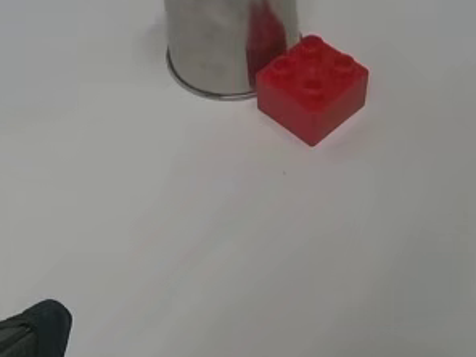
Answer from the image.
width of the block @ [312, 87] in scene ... 4 cm
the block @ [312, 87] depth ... 24 cm
